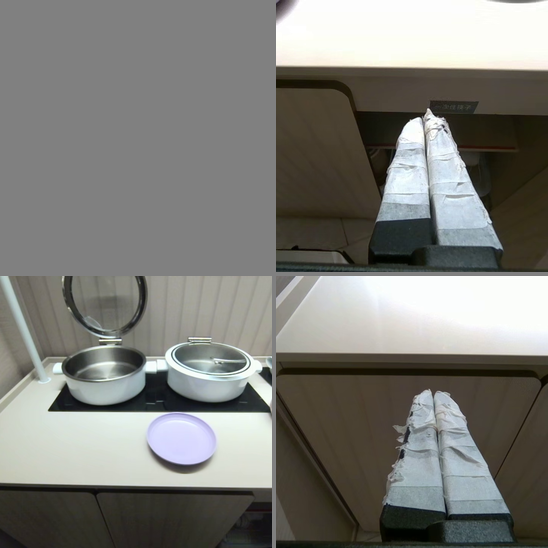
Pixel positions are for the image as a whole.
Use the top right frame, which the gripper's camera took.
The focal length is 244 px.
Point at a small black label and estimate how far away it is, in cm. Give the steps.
Position in the image: (454, 106)
Edges: (429, 107), (476, 107)
Span in the image = 476 - 429 = 47 px
Actual span: about 7.0 cm
Distance = focal length * actual span / span in the image = 244 * 7.0 / 47 = 36.3 cm
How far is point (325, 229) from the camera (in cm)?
110.1
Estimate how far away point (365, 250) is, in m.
1.076
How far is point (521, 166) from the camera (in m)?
0.681
